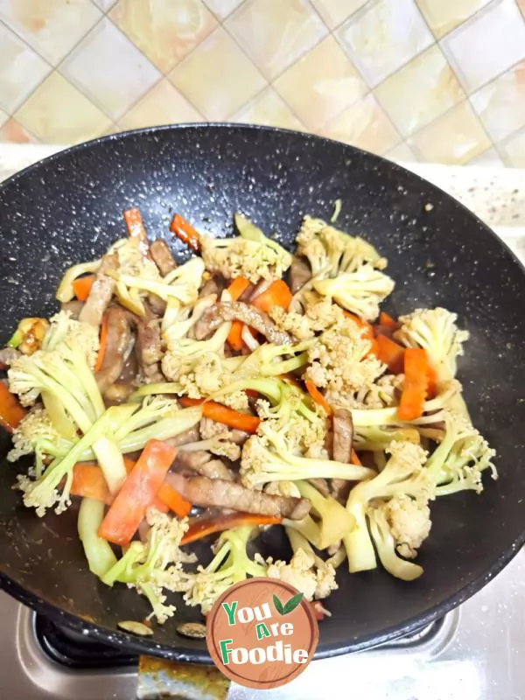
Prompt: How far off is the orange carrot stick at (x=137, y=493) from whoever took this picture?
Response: about 468mm

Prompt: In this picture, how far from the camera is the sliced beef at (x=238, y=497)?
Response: about 482mm

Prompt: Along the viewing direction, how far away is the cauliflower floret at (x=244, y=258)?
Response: about 552mm

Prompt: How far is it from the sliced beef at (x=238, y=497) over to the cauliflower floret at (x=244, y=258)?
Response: about 160mm

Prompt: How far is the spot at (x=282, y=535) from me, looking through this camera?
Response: about 499mm

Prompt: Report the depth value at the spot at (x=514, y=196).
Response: about 662mm

